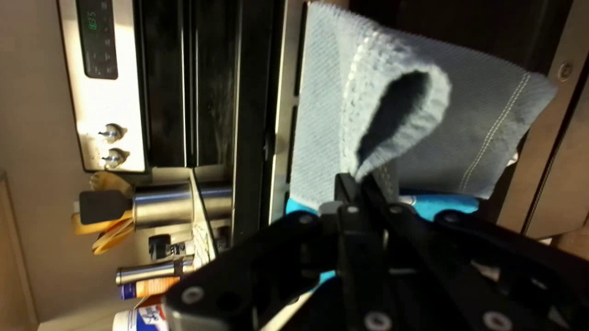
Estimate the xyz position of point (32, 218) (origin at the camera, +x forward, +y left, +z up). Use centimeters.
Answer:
(93.1, 72.6, -14.4)

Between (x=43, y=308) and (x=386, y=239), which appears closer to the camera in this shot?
(x=386, y=239)

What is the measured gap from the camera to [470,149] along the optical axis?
0.568ft

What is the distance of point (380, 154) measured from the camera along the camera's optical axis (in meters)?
0.154

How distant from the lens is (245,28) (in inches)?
14.77

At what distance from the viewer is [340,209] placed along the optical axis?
130 mm

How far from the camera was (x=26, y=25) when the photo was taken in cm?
77.2

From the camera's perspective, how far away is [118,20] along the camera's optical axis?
30.40 inches

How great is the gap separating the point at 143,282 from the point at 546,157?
105.5cm

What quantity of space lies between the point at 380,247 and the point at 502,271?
0.134 ft

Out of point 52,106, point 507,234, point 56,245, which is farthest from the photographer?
point 56,245

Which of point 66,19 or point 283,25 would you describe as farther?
point 66,19

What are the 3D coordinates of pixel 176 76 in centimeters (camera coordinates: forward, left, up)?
(87.7, 31.2, 23.3)

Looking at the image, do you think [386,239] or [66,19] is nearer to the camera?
[386,239]

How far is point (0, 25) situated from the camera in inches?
30.00

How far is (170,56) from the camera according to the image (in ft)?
2.807

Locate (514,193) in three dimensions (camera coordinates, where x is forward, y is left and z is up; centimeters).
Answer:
(70.0, -45.1, -5.7)

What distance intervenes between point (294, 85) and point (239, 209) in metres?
0.181

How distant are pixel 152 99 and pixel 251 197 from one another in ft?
1.869

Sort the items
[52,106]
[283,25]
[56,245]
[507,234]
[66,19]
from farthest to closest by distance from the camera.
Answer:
[56,245]
[52,106]
[66,19]
[283,25]
[507,234]

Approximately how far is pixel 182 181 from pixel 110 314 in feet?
1.706

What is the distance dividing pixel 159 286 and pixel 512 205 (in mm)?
942

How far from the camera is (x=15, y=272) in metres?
0.936
